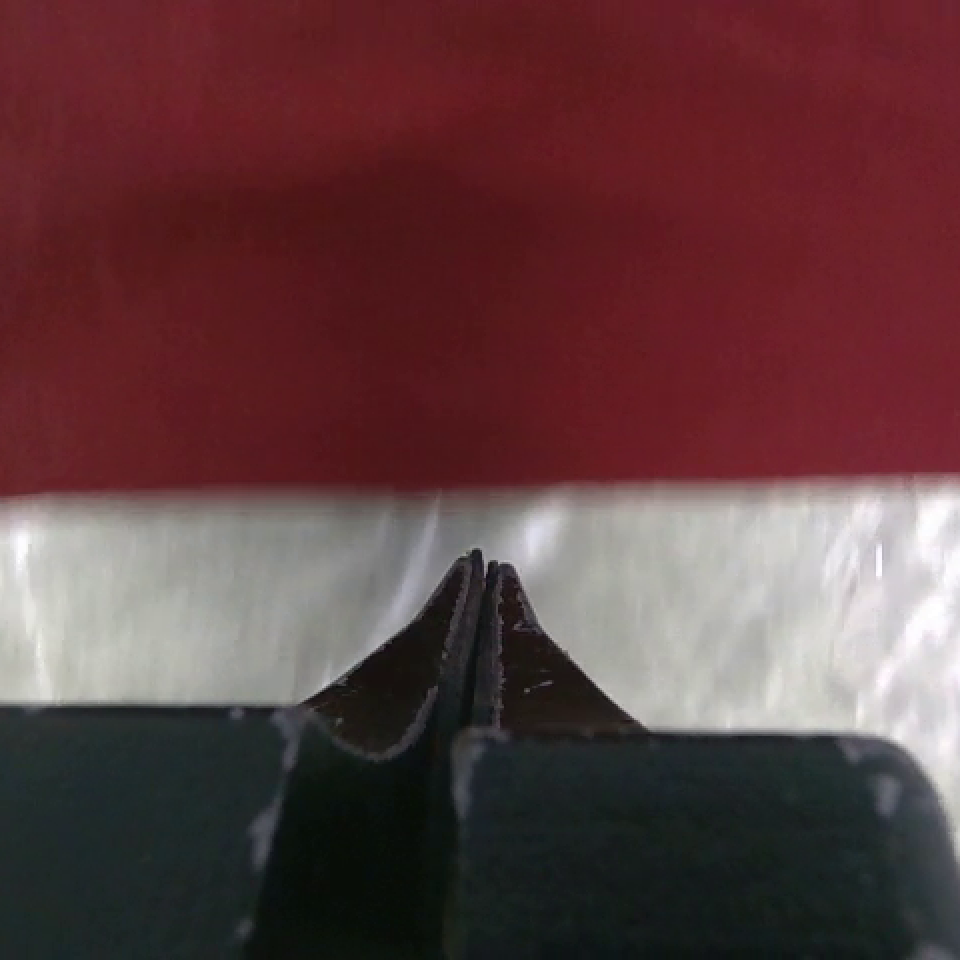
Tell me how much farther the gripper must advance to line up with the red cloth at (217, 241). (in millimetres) 47 millimetres
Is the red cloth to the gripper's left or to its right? left
